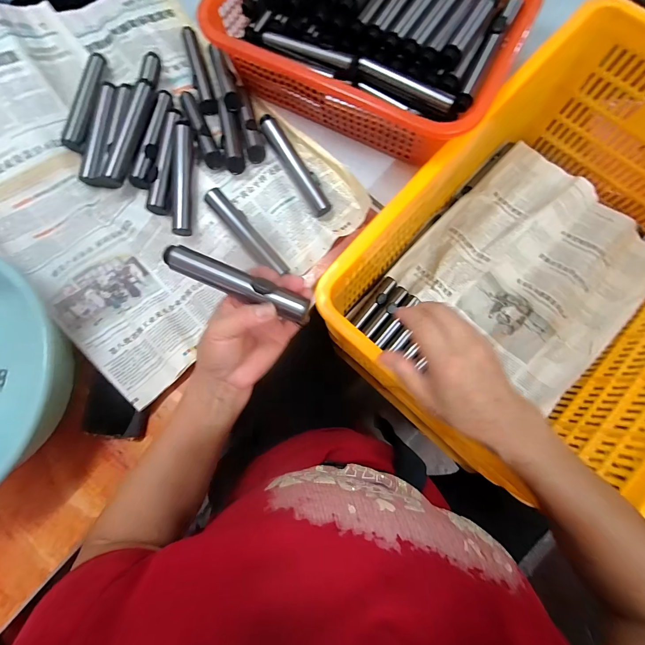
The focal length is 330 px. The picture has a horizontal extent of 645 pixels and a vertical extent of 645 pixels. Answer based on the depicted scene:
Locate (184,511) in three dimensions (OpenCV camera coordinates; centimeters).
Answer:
(-13.3, 18.3, 31.5)

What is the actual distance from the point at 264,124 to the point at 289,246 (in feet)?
0.549

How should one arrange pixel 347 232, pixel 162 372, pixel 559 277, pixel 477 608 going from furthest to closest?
pixel 559 277 > pixel 347 232 > pixel 162 372 > pixel 477 608

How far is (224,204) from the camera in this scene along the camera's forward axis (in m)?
0.425

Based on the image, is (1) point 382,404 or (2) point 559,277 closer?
(1) point 382,404

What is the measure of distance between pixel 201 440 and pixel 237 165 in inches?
13.42

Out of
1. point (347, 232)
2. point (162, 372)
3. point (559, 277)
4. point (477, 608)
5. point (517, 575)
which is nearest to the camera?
point (477, 608)

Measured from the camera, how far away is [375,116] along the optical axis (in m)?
0.416

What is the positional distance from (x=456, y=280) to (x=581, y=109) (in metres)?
0.362

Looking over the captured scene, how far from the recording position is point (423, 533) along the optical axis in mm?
221

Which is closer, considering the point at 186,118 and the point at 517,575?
the point at 517,575

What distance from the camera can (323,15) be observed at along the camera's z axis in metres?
0.444

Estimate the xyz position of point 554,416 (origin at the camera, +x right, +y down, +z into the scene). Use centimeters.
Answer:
(39.4, 15.9, 55.3)

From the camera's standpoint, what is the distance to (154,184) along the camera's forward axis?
0.425 metres

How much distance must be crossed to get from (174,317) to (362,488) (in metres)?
0.318

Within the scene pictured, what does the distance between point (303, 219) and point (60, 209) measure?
1.109 ft

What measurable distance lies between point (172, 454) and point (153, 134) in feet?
1.373

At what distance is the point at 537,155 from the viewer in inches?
26.06

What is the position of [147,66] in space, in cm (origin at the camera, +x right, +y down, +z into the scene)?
(-25.1, -36.7, 46.7)

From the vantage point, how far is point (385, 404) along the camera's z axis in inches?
17.48

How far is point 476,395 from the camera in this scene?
0.250 metres

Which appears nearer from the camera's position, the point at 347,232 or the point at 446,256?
the point at 347,232

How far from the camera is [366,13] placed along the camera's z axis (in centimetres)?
44.7
